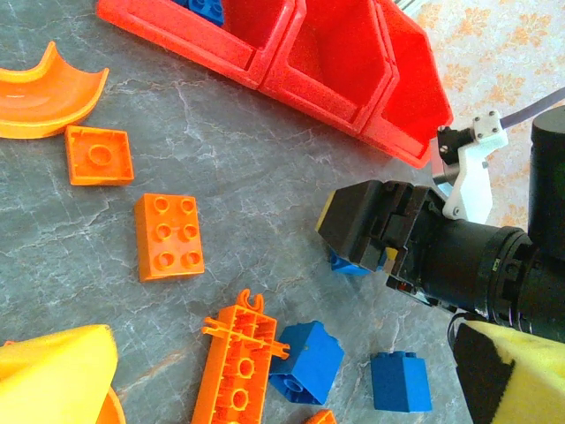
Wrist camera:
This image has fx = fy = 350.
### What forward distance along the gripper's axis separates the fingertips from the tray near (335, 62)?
347 millimeters

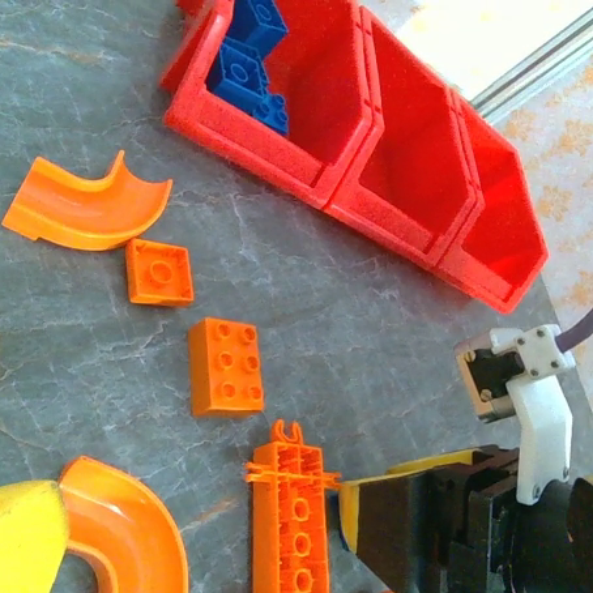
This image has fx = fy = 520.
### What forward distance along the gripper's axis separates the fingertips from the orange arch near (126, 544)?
73 millimeters

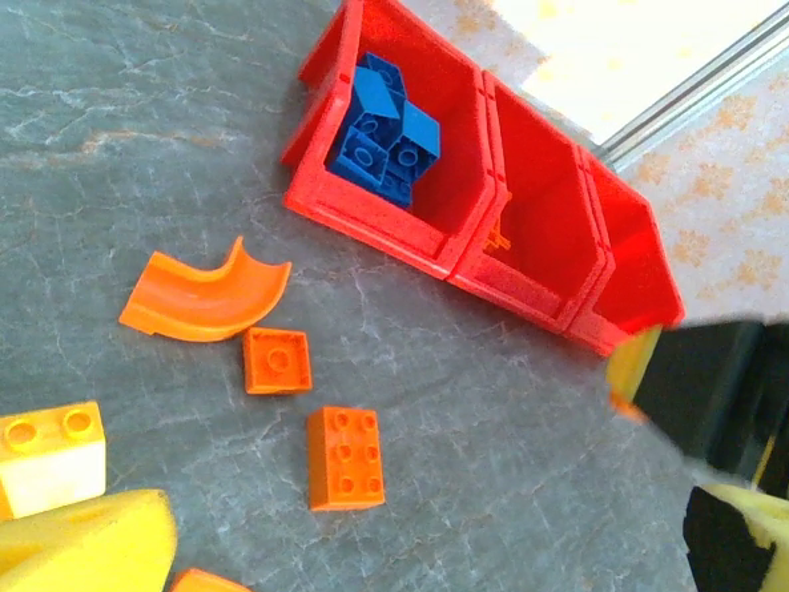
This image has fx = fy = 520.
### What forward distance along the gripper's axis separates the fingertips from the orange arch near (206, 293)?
165 millimeters

